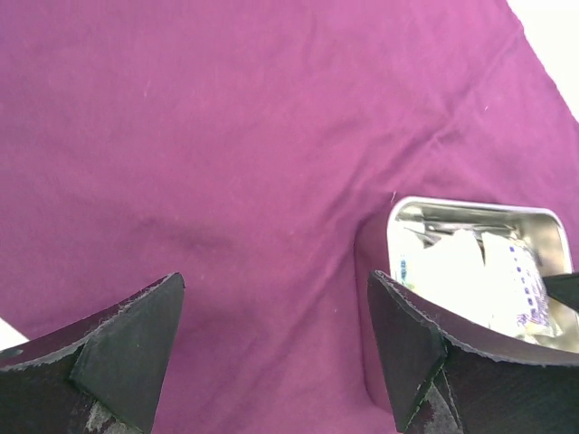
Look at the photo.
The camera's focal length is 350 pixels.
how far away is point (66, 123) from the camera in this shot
7.4 inches.
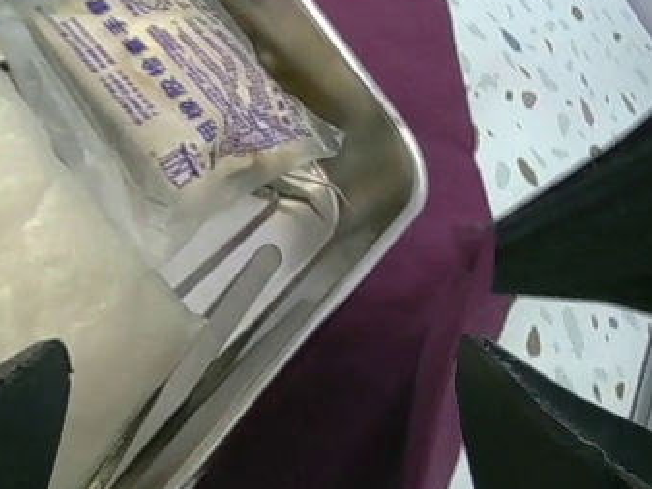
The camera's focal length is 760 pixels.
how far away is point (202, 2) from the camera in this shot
11.3 inches.
